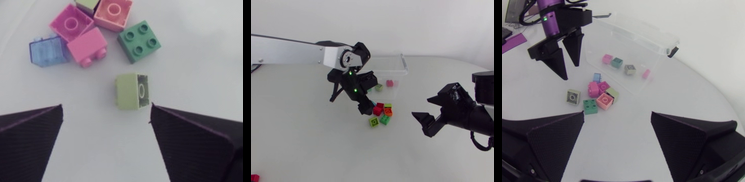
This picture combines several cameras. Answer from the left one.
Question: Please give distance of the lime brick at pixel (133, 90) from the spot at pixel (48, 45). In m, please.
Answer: 0.084 metres.

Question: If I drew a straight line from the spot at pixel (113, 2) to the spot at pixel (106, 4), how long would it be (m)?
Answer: 0.007 metres.

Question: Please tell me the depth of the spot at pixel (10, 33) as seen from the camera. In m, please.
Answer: 0.172 metres.

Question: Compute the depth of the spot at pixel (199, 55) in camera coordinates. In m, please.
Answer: 0.202 metres.

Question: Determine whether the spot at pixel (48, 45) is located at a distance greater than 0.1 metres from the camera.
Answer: Yep.

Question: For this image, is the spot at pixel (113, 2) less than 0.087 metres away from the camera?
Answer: Nope.

